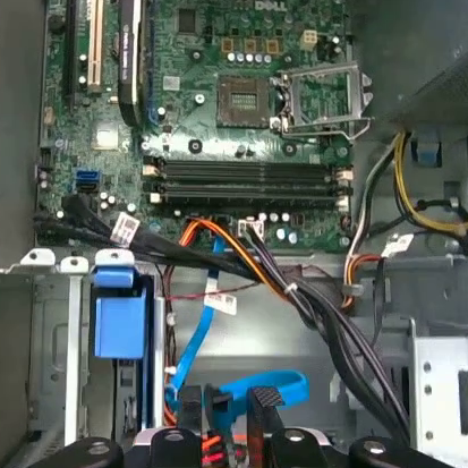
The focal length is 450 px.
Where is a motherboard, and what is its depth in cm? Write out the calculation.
Location: (223, 104)
Endpoints: (44, 89), (363, 107)
Apparent span = sqrt((363 - 44)^2 + (107 - 89)^2) = 320 px
Real span: about 24.7 cm
Distance = focal length * real span / apparent span = 450 * 24.7 / 320 = 34.7 cm
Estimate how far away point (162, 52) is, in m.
0.361
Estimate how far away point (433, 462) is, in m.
0.102
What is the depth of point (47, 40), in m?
0.358
